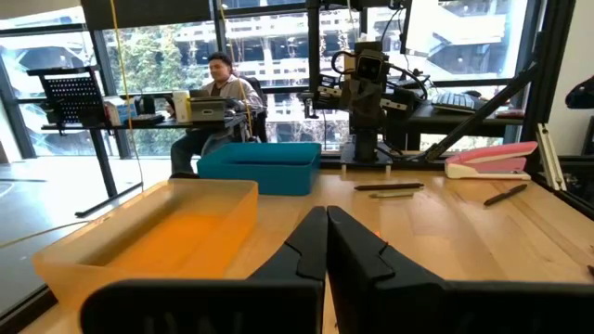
In the photo, the orange bin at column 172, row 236 is found to the left of the gripper.
Aligning the fingers with the orange bin, as seen in the wrist camera, takes a vertical move of 21.1 cm down.
Along the gripper's pointing direction, the orange bin lies ahead of the fingertips by 32.3 cm.
